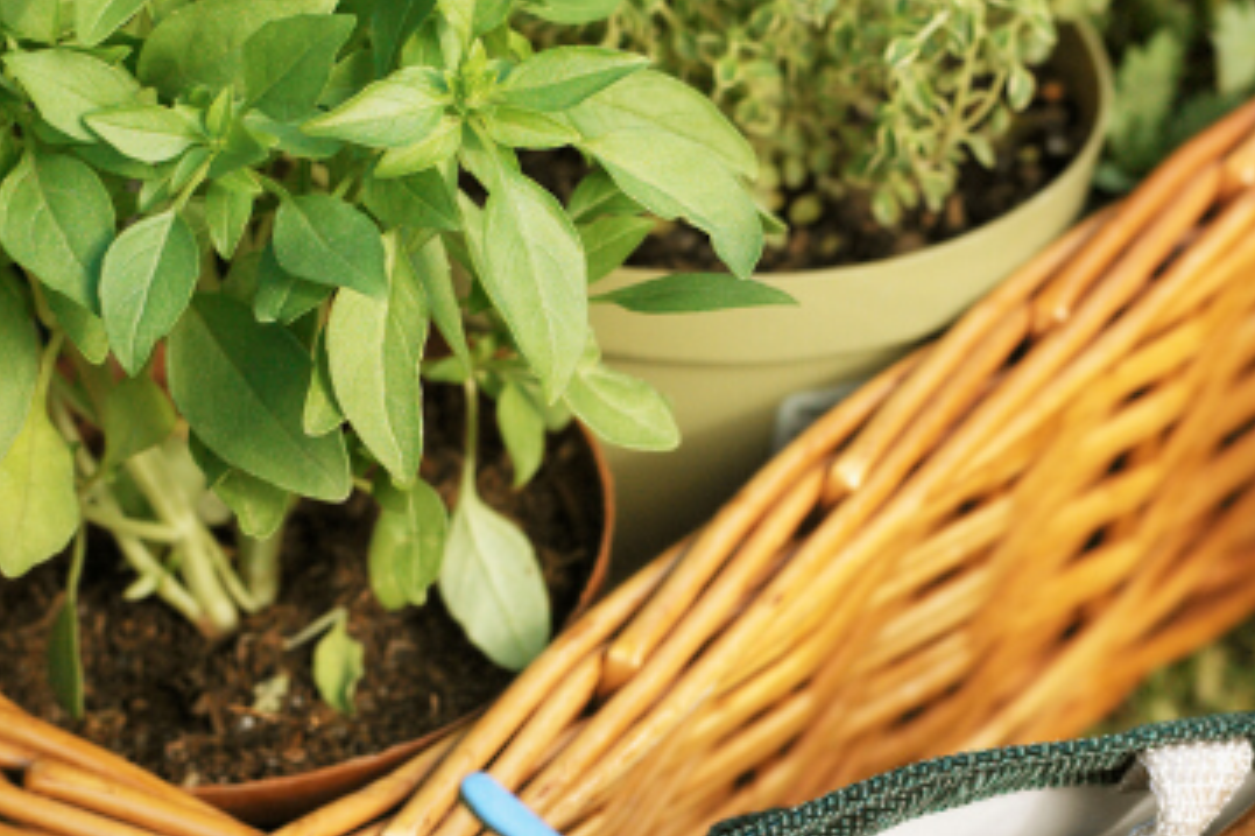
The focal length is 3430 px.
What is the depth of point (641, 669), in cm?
72.2
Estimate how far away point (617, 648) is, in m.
0.717
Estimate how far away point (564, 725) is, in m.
0.718
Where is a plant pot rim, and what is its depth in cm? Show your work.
Pixel: (893, 267)
Edge pixels: (644, 358), (1106, 131)
Size in the image = √((1106 - 644)² + (358 - 131)²) = 515 px
Real size ≈ 11.9 cm
Distance = focal length · real size / size in the image = 3430 · 11.9 / 515 = 79.3 cm
